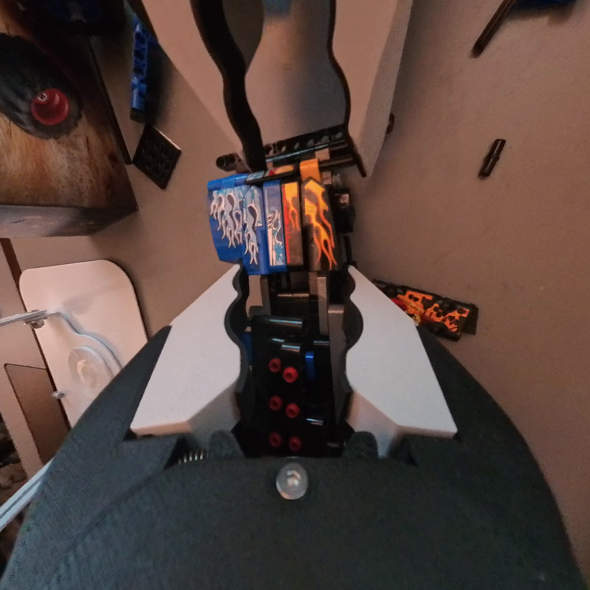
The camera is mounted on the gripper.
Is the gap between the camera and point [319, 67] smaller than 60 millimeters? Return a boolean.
False
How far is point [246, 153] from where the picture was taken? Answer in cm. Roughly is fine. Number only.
12
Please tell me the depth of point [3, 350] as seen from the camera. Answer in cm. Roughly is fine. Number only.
35
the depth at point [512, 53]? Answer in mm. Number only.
122
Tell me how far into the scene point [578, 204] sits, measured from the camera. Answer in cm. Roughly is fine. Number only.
13
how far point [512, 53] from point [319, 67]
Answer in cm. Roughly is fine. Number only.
9
